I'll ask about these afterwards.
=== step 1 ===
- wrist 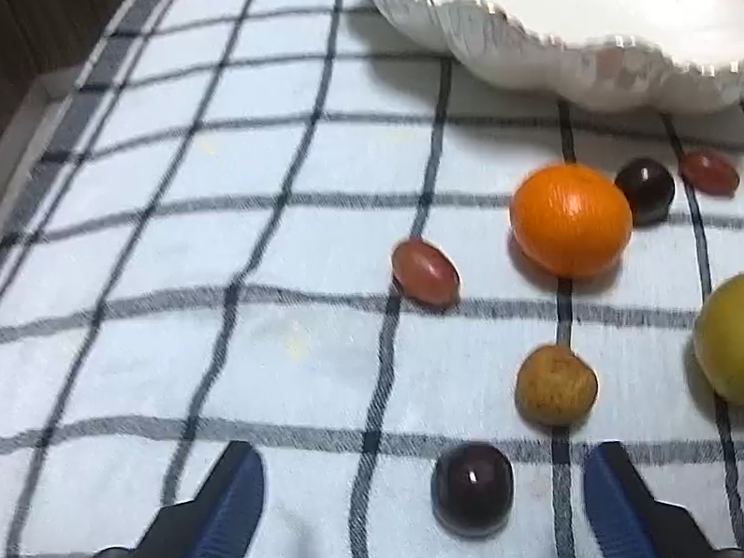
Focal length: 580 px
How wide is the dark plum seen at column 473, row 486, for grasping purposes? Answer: Roughly 23 mm.
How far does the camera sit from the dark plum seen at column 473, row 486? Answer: Roughly 153 mm.
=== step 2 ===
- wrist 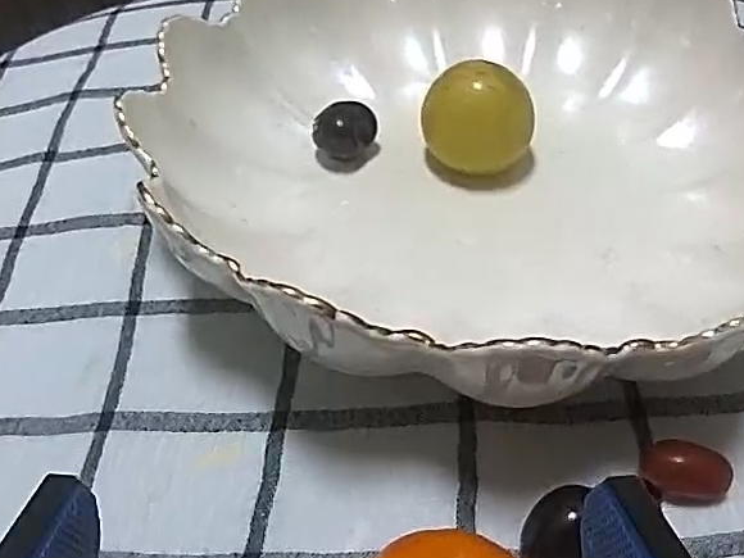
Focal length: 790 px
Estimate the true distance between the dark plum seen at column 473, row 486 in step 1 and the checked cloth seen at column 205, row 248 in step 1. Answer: Roughly 142 mm.
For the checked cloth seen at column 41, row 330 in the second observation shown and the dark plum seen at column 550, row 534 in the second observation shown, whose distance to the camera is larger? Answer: The checked cloth.
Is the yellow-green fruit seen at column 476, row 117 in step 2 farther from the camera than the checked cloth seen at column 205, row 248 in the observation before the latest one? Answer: Yes.
